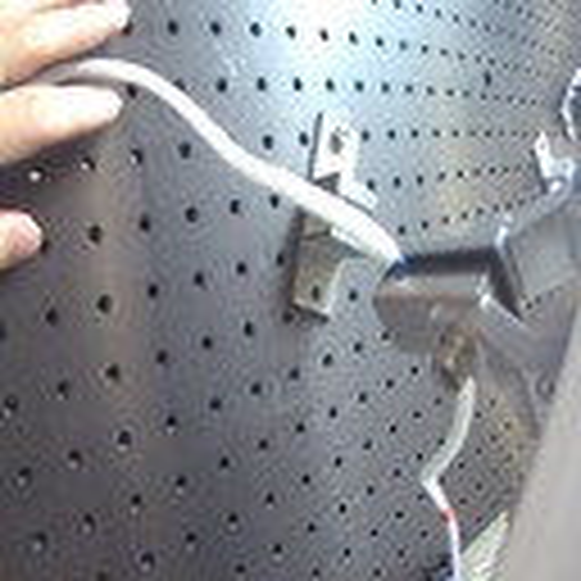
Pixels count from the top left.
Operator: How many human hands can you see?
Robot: Just one hand is visible.
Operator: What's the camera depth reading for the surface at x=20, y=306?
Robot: ~18.4 cm
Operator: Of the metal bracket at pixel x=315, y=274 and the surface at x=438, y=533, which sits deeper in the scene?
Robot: the surface at x=438, y=533
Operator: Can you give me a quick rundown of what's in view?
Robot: A hand at the upper left is by a pale cable that runs across a dark metal pegboard to a grey metal fixture on the right. A silver bracket is mounted on the board behind the cable, and another thin pale cord hangs below the fixture.
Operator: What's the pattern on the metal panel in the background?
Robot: It has a regular grid of small round holes.
